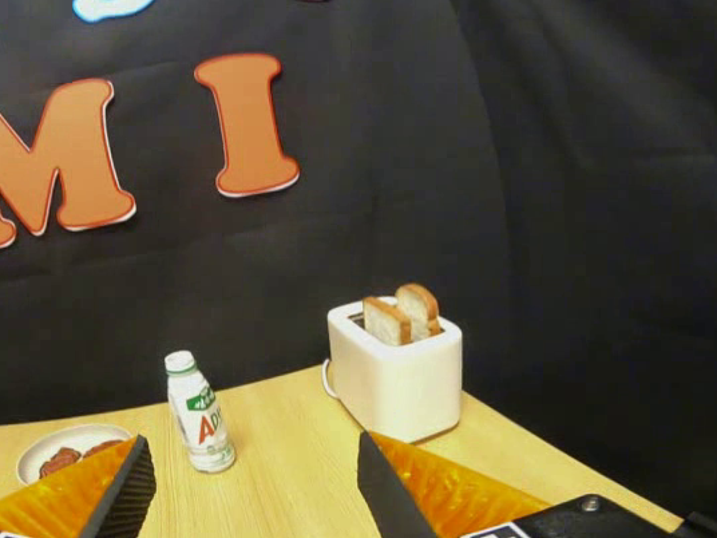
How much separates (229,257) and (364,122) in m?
0.42

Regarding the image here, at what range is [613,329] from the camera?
795 millimetres

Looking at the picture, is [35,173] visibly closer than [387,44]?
Yes

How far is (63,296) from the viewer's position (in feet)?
2.19

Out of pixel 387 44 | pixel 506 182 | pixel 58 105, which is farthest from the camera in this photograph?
pixel 506 182

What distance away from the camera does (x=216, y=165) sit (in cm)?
73.8

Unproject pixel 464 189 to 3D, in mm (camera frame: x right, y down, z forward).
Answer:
(255, -204, 974)

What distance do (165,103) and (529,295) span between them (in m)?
0.92

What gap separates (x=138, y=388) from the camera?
759 millimetres

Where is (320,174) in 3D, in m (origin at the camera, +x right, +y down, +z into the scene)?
(-0.070, -0.208, 0.823)

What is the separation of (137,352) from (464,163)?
0.85 m

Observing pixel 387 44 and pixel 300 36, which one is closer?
pixel 300 36

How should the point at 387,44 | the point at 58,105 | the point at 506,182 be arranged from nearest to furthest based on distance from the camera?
1. the point at 58,105
2. the point at 387,44
3. the point at 506,182

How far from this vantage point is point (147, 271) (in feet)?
2.37

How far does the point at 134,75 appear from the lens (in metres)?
0.64

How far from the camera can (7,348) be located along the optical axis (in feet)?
2.10

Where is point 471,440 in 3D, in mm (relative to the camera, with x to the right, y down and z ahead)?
(146, 229, 468)

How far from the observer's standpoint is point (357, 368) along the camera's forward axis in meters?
0.53

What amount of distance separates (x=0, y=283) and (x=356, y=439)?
717mm

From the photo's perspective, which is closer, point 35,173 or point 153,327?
point 35,173

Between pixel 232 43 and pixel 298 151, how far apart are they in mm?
286

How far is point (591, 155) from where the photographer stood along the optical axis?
0.79 metres

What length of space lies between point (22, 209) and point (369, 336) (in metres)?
0.66
